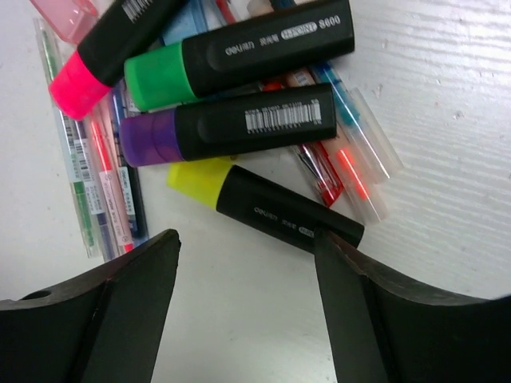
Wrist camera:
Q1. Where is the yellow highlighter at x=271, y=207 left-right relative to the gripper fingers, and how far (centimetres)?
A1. 1.3 centimeters to the right

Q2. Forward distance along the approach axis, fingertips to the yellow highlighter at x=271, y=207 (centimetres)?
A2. 1.4 centimeters

